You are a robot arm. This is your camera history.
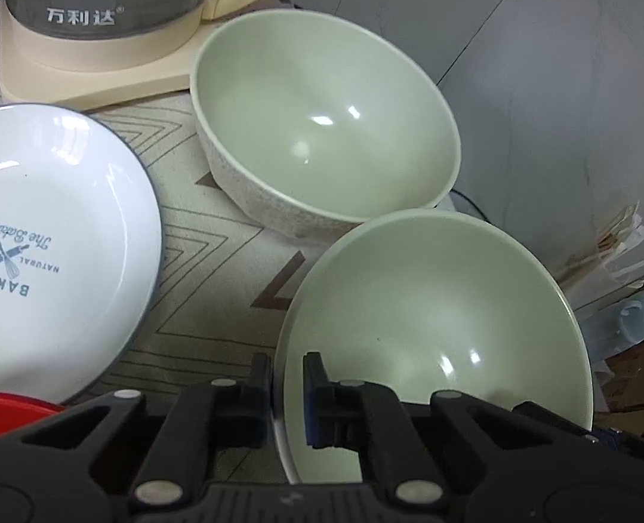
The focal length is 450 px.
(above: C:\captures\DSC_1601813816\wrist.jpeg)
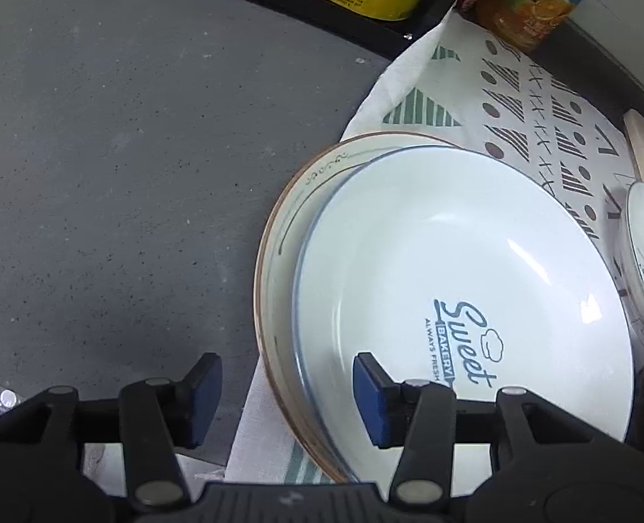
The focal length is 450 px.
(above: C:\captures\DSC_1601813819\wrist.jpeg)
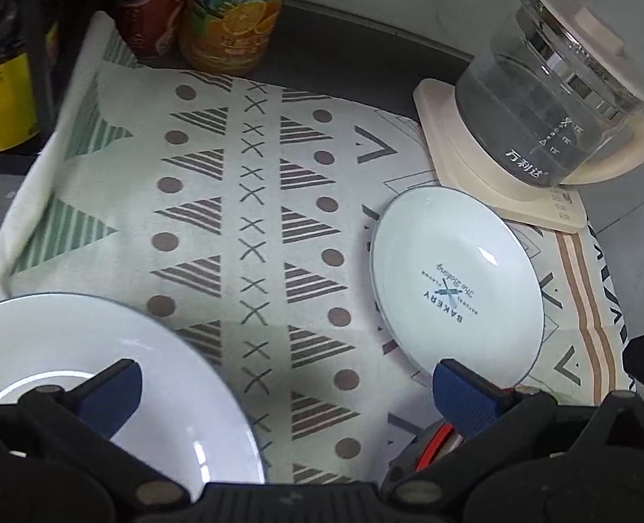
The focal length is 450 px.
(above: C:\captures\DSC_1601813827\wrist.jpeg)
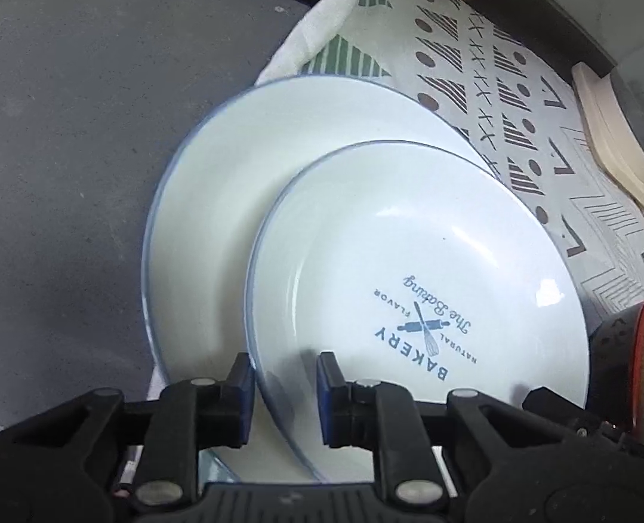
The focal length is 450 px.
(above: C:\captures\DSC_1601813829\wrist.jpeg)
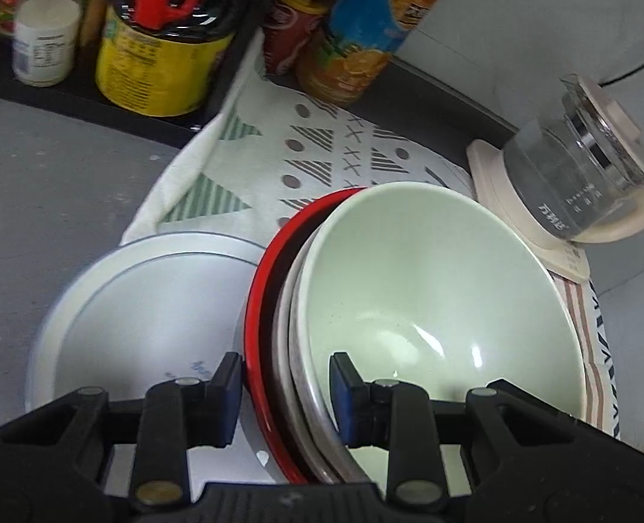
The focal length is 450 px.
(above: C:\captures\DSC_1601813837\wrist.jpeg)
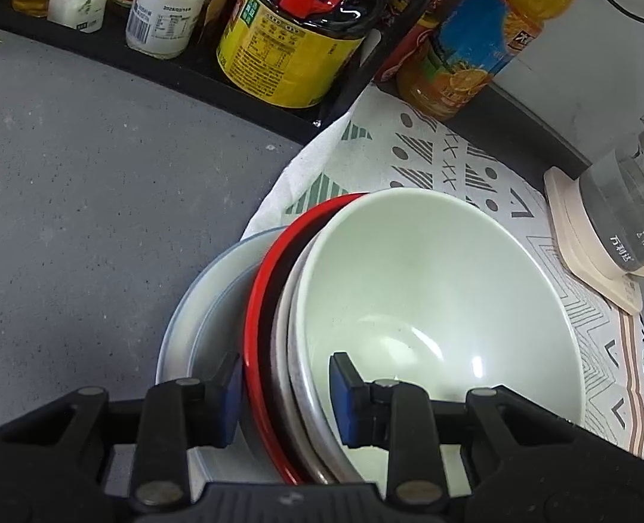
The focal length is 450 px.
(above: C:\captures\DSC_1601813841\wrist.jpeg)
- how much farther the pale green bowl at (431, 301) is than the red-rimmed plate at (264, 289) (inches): 3
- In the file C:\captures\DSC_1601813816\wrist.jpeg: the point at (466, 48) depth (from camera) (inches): 32
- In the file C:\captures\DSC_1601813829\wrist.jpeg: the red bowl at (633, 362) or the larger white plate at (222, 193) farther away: red bowl
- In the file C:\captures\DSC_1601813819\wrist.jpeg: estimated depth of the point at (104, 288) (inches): 7
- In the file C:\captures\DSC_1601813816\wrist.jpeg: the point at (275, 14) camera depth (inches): 9
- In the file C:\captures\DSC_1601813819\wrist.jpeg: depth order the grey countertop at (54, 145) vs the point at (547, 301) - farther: point at (547, 301)
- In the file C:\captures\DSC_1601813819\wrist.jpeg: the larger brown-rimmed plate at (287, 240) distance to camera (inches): 7
